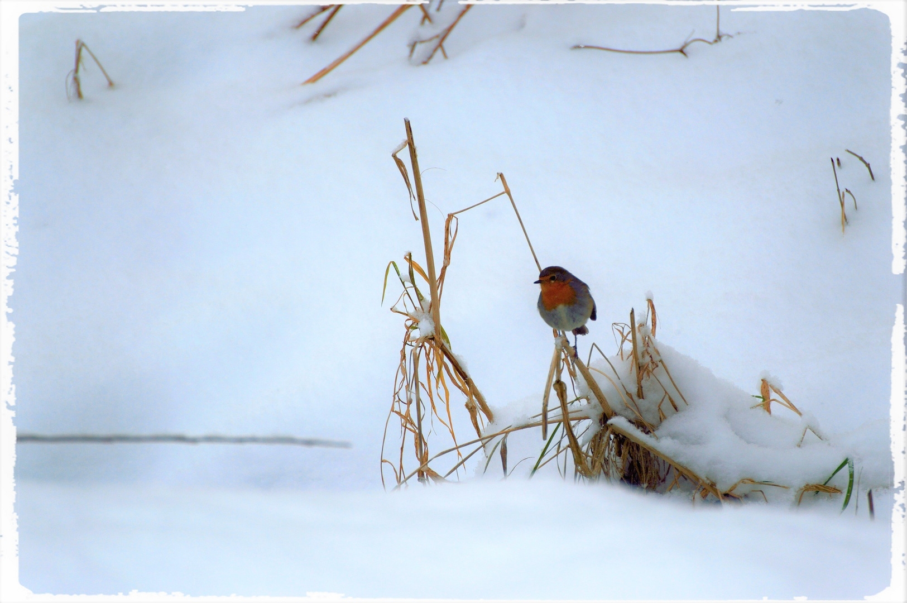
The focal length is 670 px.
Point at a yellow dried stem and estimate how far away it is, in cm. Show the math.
Pixel: (670, 462)
Endpoints: (612, 424), (723, 499)
Span in the image = sqrt((723 - 612)^2 + (499 - 424)^2) = 134 px
Physical span ≈ 20.2 cm
Depth = focal length * physical span / span in the image = 670 * 20.2 / 134 = 101.0 cm
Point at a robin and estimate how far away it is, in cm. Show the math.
Pixel: (565, 301)
Endpoints: (547, 267), (582, 334)
Span in the image = sqrt((582 - 547)^2 + (334 - 267)^2) = 76 px
Physical span ≈ 13.4 cm
Depth = focal length * physical span / span in the image = 670 * 13.4 / 76 = 118.1 cm
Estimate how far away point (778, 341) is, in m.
1.51
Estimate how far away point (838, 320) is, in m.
1.50
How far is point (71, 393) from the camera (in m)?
1.57
